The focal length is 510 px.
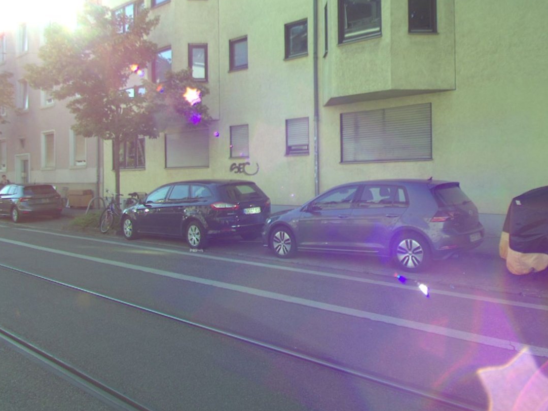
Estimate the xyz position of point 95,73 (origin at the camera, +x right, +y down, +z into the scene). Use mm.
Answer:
(-5730, -4092, 15829)

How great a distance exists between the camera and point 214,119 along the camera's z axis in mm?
16395

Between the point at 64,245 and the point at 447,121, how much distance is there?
942 centimetres

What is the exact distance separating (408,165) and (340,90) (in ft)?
7.74

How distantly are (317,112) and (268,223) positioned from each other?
190 inches

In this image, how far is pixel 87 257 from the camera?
33.0ft

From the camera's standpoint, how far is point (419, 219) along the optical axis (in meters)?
7.97

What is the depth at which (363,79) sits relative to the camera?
37.7 feet

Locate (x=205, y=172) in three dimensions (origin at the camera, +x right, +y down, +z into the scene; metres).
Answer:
(-2.32, -1.10, 17.03)

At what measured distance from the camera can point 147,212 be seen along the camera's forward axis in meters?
12.4

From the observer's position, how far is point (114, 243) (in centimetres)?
1282

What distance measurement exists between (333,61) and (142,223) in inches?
240

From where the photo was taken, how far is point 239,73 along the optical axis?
15.7m

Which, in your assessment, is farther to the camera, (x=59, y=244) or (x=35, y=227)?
(x=35, y=227)

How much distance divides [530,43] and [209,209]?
7.32 metres

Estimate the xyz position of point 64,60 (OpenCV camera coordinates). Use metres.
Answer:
(-5.86, -3.95, 13.80)

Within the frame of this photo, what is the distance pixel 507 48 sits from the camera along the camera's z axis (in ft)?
33.9

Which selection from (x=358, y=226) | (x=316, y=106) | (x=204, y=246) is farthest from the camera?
(x=316, y=106)

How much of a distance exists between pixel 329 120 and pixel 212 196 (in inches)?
167

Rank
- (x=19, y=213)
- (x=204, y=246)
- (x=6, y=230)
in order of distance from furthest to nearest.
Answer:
(x=19, y=213) > (x=6, y=230) > (x=204, y=246)

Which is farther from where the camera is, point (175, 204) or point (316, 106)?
point (316, 106)

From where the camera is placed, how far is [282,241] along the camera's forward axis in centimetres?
982

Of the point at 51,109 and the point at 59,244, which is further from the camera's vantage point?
the point at 51,109
